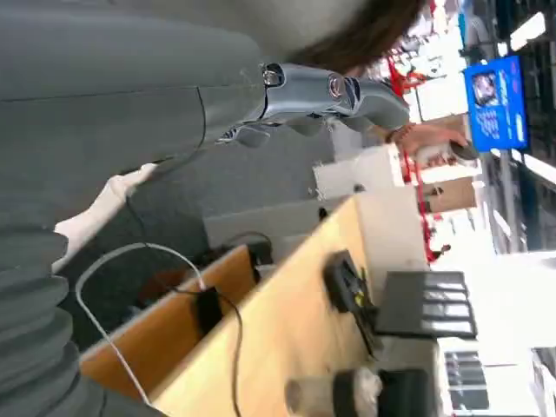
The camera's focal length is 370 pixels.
The z-distance from the camera to the spot at pixel 321,280 is 85.0 cm.
Taking depth into account, the spot at pixel 325,390 and the spot at pixel 232,400 are 22.4 cm apart.
The range offset of the spot at pixel 289,378 beyond the spot at pixel 232,400 is 15.3 cm.
